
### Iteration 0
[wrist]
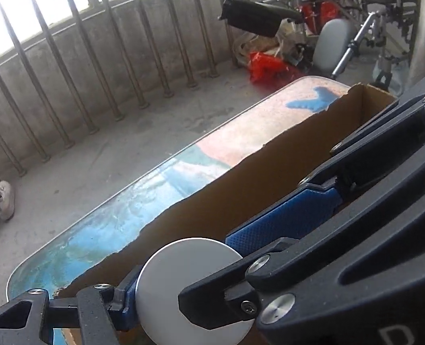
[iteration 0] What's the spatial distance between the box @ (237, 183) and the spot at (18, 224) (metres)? About 1.185 meters.

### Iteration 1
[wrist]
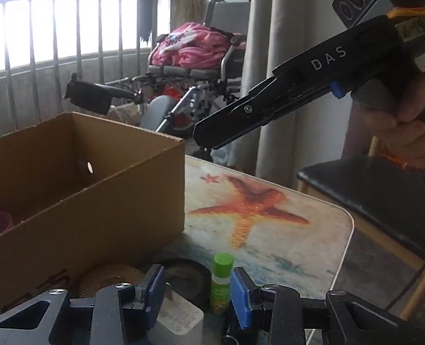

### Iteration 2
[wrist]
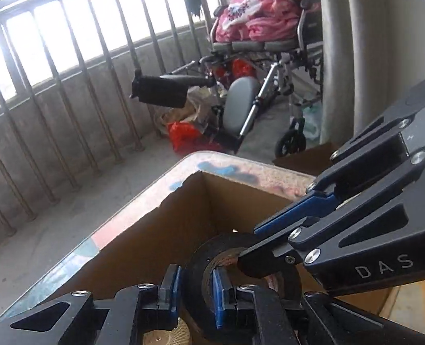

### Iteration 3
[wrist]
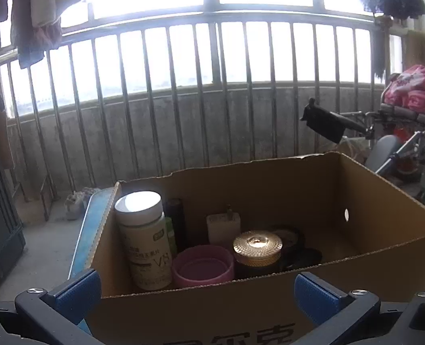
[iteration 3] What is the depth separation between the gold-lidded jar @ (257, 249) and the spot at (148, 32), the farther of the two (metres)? About 1.164 meters.
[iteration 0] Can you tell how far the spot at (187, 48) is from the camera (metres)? About 1.480 meters.
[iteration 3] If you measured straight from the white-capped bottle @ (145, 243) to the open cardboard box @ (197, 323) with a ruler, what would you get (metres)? About 0.183 meters.
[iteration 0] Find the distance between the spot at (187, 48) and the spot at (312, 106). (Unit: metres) About 1.219 meters.
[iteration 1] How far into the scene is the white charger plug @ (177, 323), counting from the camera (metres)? About 0.174 meters.
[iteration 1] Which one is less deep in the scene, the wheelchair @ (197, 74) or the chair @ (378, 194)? The chair.
